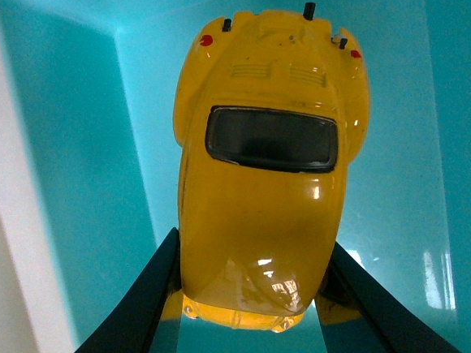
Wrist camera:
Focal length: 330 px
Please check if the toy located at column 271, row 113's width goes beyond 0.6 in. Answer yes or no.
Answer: Yes.
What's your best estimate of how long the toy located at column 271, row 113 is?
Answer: 3.0 in.
